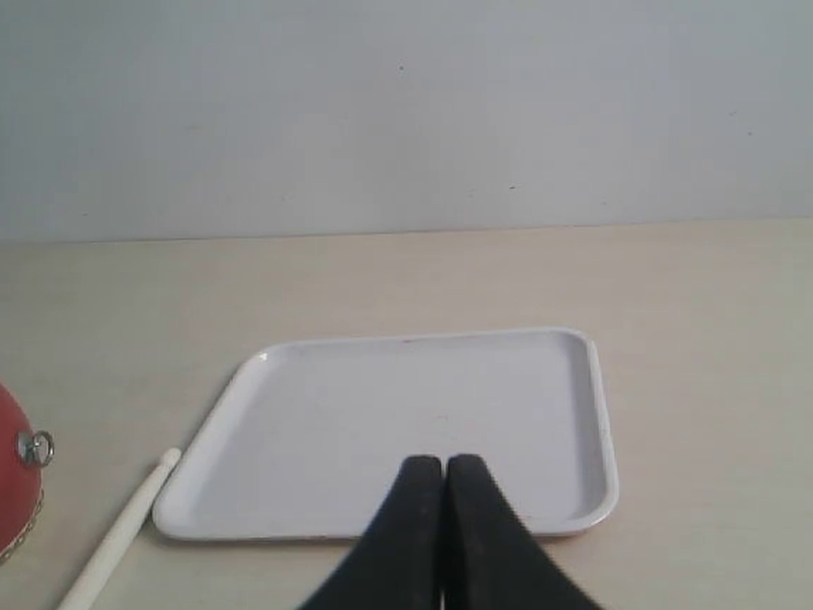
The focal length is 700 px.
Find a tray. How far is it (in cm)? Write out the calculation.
Position in the image: (294, 457)
Edges: (196, 437), (607, 430)
Apparent size = sqrt((607 - 196)^2 + (437 - 430)^2) = 411 px
Actual size: about 26.1 cm
Distance from the camera = focal length * actual size / apparent size = 700 * 26.1 / 411 = 44.5 cm
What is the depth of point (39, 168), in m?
0.794
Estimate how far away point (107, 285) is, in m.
0.716
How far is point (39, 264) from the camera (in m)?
0.791
